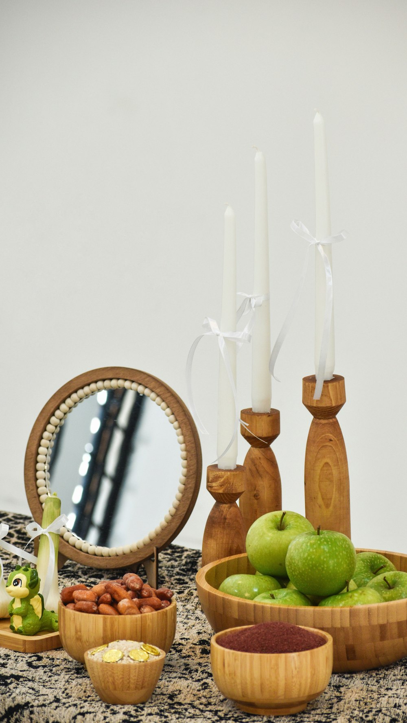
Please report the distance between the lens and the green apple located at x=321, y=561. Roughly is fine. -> I'd say 1.3 m.
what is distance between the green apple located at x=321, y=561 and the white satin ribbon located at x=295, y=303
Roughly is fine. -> 0.3 m
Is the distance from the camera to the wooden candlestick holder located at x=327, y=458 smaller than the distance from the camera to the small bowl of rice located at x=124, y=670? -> No.
